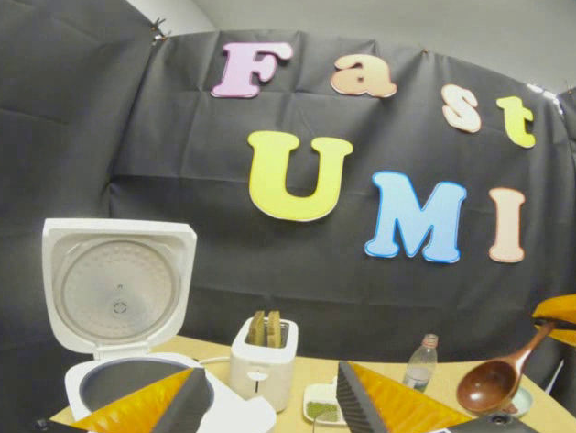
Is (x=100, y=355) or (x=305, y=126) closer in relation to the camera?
(x=100, y=355)

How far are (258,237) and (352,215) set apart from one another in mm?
325

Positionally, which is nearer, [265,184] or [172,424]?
[172,424]

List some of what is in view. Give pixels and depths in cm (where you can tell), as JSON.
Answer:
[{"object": "wooden spoon", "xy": [496, 381]}, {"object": "clear bottle", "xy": [421, 360]}, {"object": "white holder", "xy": [266, 360], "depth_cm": 52.3}]

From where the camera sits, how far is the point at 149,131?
102.3cm

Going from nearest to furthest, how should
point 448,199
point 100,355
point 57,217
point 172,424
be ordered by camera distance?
point 172,424, point 100,355, point 57,217, point 448,199

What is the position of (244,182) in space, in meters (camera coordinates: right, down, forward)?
(-0.147, -0.136, 0.992)

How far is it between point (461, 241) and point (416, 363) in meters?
0.623

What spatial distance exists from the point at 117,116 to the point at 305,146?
2.507ft

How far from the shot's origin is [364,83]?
1020 mm

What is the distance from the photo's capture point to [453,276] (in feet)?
3.043

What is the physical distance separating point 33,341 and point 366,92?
1.579m

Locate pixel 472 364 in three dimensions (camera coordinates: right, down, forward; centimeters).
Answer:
(66.1, 55.7, 74.4)

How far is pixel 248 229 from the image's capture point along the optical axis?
0.974 meters

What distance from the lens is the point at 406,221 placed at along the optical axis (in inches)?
37.50

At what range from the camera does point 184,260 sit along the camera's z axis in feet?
1.581

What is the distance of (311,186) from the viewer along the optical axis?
39.17 inches

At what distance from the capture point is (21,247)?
2.021ft
